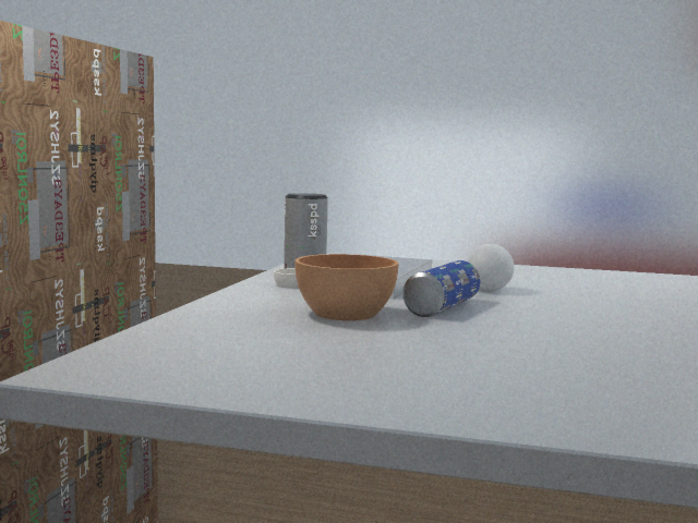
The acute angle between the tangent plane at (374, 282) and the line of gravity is 8 deg.
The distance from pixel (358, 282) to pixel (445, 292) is 113 millimeters.
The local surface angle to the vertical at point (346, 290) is 14 deg.
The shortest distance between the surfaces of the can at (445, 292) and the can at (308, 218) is 231 millimeters.
